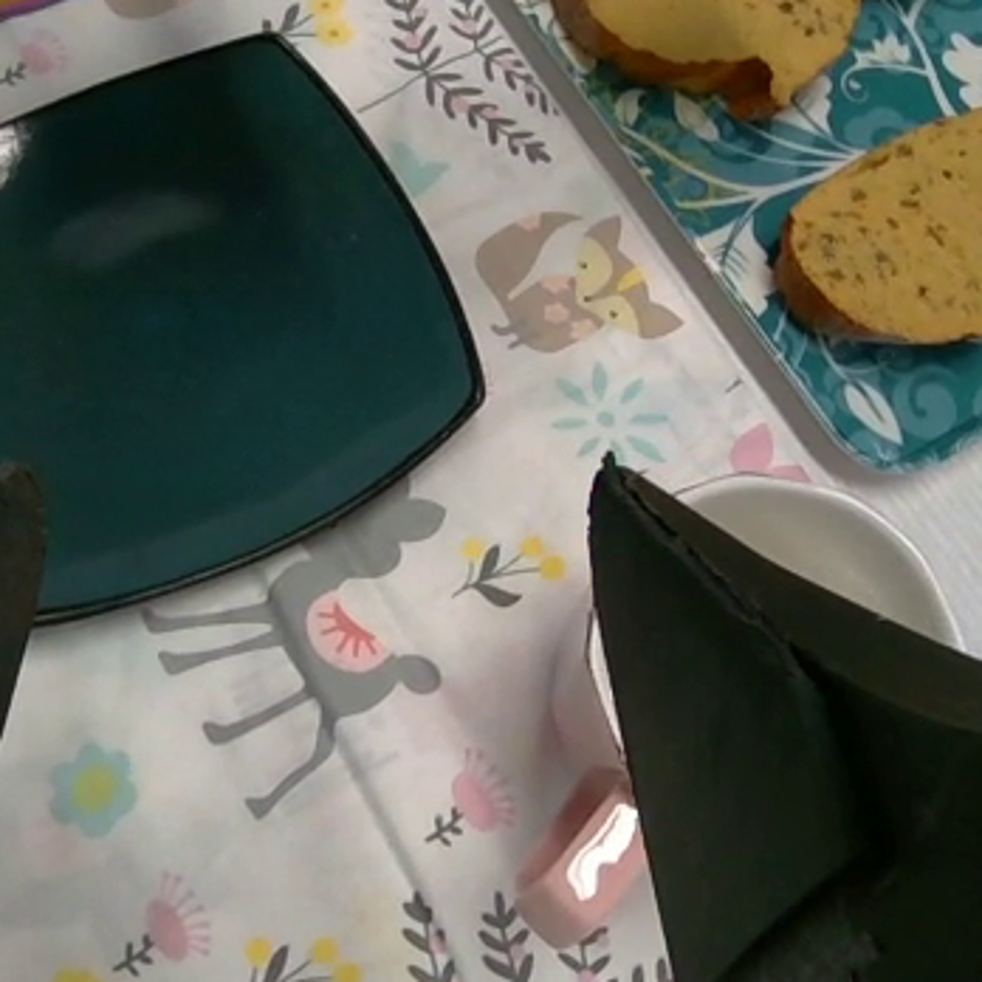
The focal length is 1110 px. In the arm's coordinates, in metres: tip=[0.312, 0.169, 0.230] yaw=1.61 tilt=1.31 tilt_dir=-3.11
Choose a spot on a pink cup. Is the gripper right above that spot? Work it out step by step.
Pink cup: at (808, 529)
Going straight down, the gripper lands at: (333, 703)
Gap right in the picture ~ 0.112 m
Gap up in the picture ~ 0.027 m
Picture right, in the arm's axes = (cos(yaw), sin(yaw)) = (cos(1.61), sin(1.61)) = (-0.039, 0.999)
Picture up, in the arm's axes = (-sin(yaw), cos(yaw)) = (-0.999, -0.039)
Move = gap right * picture right + gap up * picture up = 0.112 * (-0.039, 0.999) + 0.027 * (-0.999, -0.039) = (-0.031, 0.111) m
Goal = tip + move = (0.312, 0.169) + (-0.031, 0.111) = (0.281, 0.280) m
Distance to move = sqrt((-0.031)**2 + 0.111**2) = 0.115 m
Lined up (within 0.02 m)? 0.115 >= 0.02, so no
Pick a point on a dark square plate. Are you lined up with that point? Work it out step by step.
Dark square plate: at (165, 294)
Going straight down, the gripper lands at: (333, 703)
Gap right in the picture ~ -0.060 m
Gap up in the picture ~ 0.133 m
Picture right, in the arm's axes = (cos(yaw), sin(yaw)) = (cos(1.61), sin(1.61)) = (-0.039, 0.999)
Picture up, in the arm's axes = (-sin(yaw), cos(yaw)) = (-0.999, -0.039)
Move = gap right * picture right + gap up * picture up = -0.060 * (-0.039, 0.999) + 0.133 * (-0.999, -0.039) = (-0.131, -0.065) m
Goal = tip + move = (0.312, 0.169) + (-0.131, -0.065) = (0.181, 0.104) m
Distance to move = sqrt((-0.131)**2 + (-0.065)**2) = 0.146 m
Lined up (within 0.02 m)? 0.146 >= 0.02, so no
